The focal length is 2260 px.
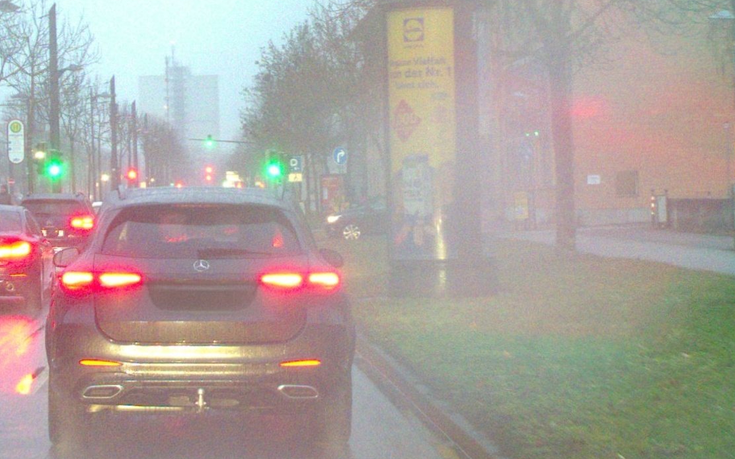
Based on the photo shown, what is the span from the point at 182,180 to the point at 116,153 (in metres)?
0.41

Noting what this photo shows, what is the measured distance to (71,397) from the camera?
12842mm

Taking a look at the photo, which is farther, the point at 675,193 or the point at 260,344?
the point at 675,193

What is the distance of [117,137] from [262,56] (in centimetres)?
95

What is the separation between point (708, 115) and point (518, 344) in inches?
2279

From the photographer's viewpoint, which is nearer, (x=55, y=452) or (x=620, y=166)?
(x=55, y=452)

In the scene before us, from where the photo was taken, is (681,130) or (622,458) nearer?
(622,458)

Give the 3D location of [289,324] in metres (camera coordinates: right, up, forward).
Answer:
(-0.44, -0.54, 12.93)

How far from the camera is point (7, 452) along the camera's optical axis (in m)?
12.7

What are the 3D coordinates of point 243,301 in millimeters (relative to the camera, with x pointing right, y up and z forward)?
(-709, -410, 12920)

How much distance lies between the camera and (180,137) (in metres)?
12.8

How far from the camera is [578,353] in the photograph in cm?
1956

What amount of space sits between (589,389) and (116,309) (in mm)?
4487

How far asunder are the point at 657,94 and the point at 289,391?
215ft

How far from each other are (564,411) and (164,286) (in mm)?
3109

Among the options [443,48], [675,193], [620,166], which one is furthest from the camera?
[620,166]

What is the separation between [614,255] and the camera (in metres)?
37.9

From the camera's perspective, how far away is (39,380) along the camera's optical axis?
12.8 meters

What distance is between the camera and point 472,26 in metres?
30.7

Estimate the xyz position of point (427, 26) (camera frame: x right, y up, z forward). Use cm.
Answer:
(82, 274, 3077)

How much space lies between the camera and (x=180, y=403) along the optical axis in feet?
42.1

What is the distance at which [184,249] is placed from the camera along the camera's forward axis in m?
12.9

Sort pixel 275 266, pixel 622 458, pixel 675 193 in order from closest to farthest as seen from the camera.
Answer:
1. pixel 622 458
2. pixel 275 266
3. pixel 675 193
